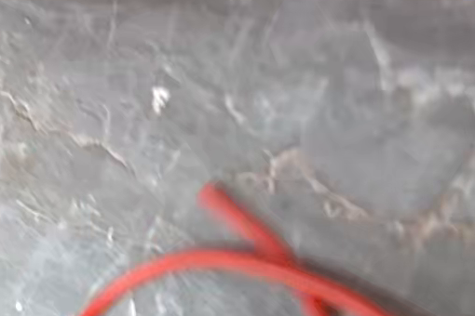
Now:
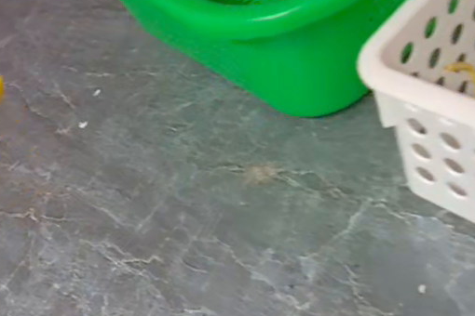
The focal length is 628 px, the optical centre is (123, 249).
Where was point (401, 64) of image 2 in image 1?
out of view
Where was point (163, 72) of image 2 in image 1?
out of view
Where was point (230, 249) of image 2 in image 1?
out of view
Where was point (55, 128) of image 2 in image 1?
out of view
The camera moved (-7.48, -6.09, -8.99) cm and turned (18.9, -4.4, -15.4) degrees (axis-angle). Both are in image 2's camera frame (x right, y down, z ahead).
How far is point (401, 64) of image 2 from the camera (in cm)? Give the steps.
In image 1: out of view, so can't triangulate
Estimated depth ~ 25.5 cm
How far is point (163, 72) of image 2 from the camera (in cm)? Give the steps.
In image 1: out of view, so can't triangulate
Estimated depth ~ 43.3 cm
